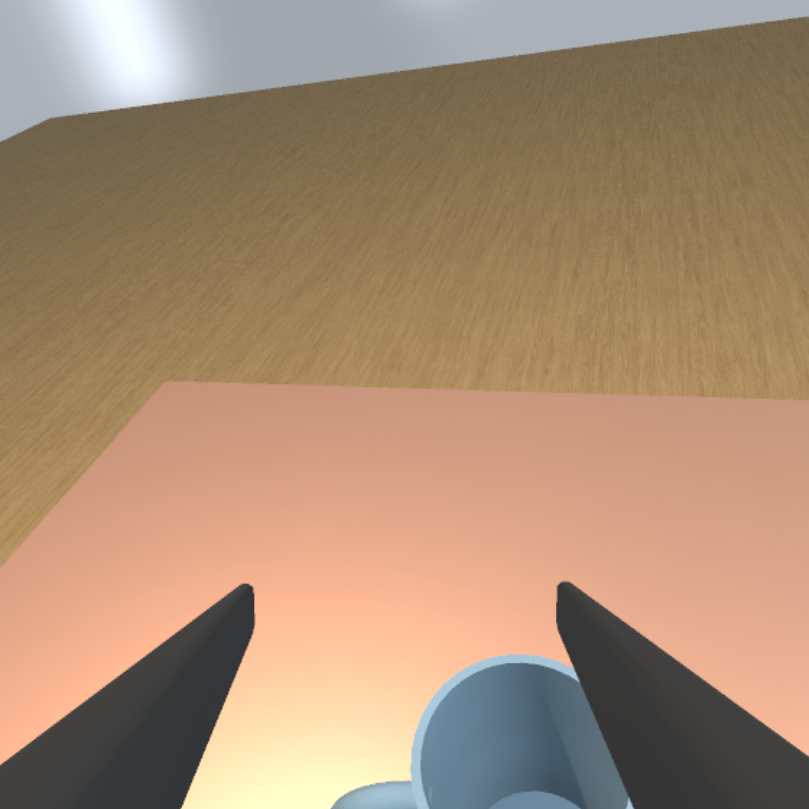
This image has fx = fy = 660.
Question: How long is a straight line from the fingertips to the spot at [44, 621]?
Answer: about 34.8 cm

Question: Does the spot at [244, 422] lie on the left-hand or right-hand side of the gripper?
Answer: left

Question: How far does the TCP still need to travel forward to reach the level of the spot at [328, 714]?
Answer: about 16.5 cm

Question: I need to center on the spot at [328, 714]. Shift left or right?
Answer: left

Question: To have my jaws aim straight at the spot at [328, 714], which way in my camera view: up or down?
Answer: down

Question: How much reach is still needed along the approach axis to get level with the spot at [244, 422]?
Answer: about 37.9 cm

